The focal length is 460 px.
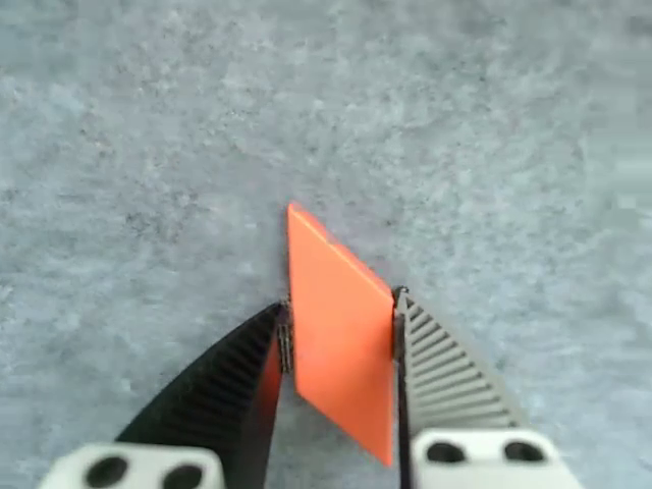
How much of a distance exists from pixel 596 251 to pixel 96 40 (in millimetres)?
140

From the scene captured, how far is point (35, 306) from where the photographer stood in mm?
142

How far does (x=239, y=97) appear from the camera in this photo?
11.6 centimetres

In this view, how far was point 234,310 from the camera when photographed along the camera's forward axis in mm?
138

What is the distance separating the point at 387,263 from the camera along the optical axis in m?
0.129

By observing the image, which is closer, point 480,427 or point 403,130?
point 480,427

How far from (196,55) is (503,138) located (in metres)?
0.079

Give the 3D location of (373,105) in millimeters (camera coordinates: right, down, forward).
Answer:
(12, -35, 115)

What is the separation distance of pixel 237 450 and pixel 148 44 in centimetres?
9.6

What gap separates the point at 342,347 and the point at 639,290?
0.082m

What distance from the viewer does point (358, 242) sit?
0.127 m

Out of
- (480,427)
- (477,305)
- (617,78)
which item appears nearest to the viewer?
(480,427)

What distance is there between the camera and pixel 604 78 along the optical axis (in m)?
0.109

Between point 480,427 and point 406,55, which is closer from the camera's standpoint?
point 480,427

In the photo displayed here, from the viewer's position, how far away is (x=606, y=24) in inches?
4.15

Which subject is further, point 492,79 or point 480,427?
point 492,79

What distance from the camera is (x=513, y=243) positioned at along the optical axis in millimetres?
125

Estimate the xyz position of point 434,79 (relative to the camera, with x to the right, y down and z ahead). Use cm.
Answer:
(2.7, -4.0, 11.2)

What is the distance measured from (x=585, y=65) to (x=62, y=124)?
0.132 meters

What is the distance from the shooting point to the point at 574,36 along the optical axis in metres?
0.107

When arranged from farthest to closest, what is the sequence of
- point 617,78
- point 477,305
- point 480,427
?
1. point 477,305
2. point 617,78
3. point 480,427

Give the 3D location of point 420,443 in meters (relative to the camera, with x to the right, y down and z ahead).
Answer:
(0.016, 0.033, 0.076)

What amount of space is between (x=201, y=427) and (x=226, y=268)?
5.6 centimetres
